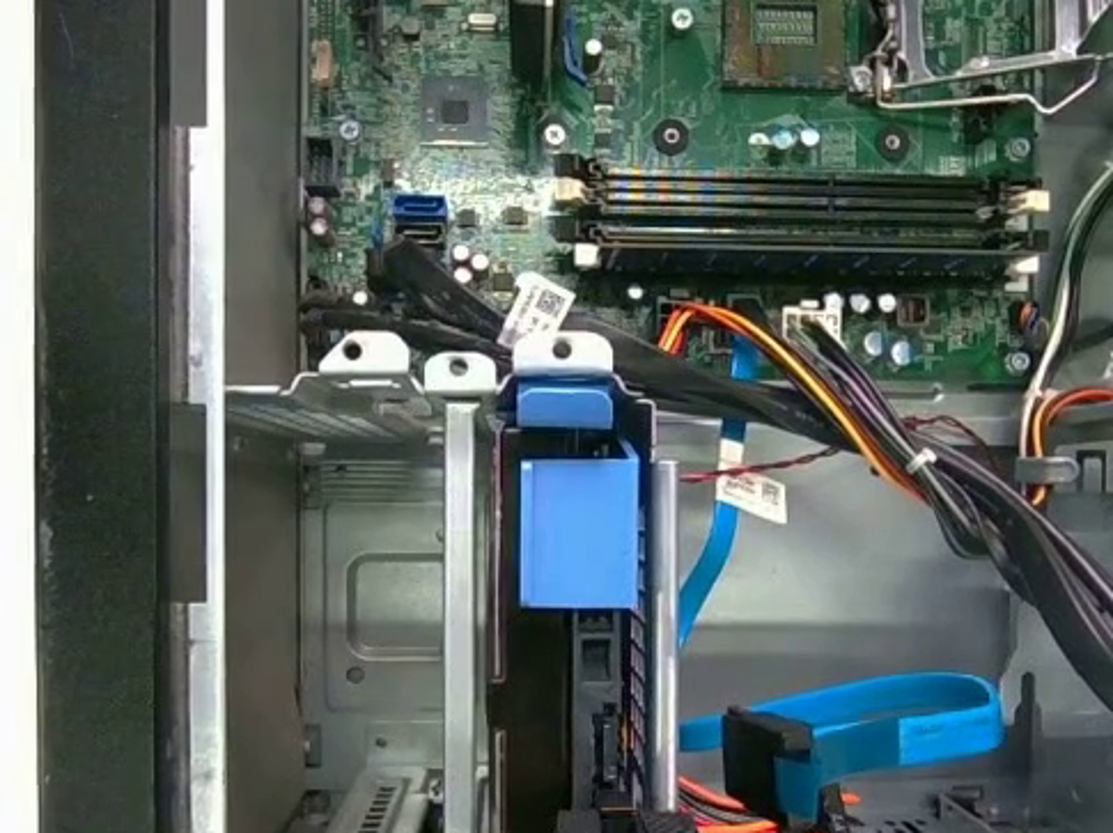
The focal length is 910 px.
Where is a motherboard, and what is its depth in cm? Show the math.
Pixel: (641, 125)
Opposite edges: (305, 144), (1035, 167)
Size in pixels = sqrt((1035 - 305)**2 + (167 - 144)**2) = 730 px
True size ~ 24.4 cm
Distance from the camera = focal length * true size / size in pixels = 910 * 24.4 / 730 = 30.4 cm
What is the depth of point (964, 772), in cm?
32.7
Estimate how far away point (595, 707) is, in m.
0.165
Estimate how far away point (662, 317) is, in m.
0.278
